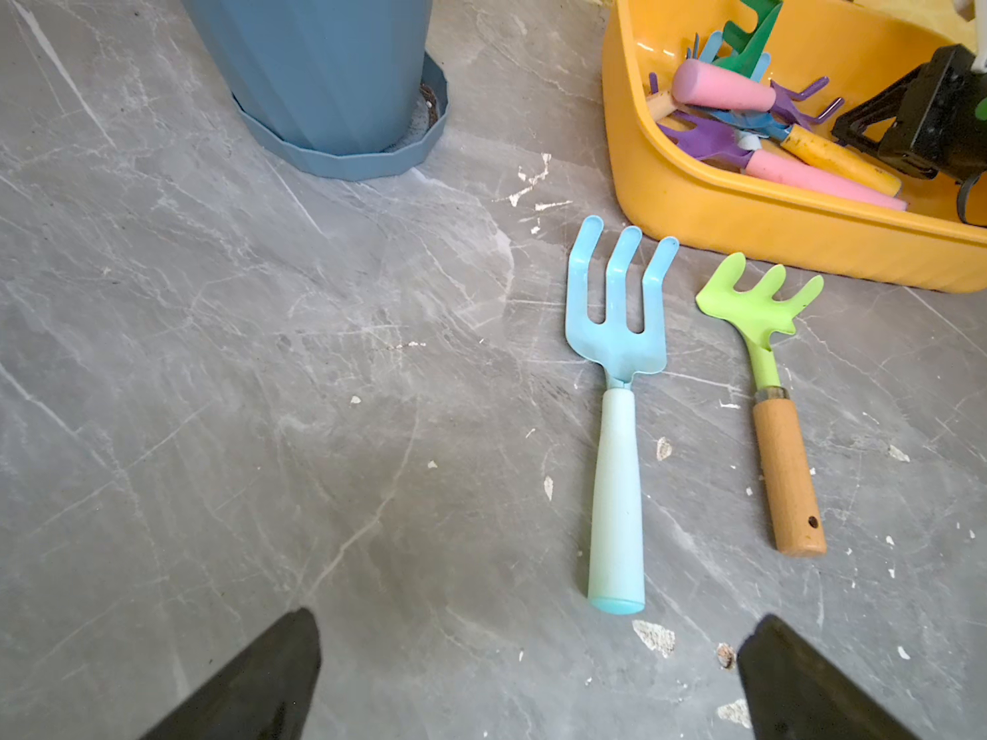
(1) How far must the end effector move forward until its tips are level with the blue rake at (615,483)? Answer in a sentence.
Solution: Only counting the approach direction, the blue rake at (615,483) is forward of the fingertip plane by 11.1 centimetres.
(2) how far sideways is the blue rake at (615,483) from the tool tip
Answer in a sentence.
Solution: To be in line with the blue rake at (615,483), the fingertips should slide 4.6 centimetres to the right.
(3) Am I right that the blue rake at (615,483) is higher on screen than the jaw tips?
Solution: Yes.
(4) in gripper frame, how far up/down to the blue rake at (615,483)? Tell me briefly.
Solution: You'd move 5.0 centimetres down.
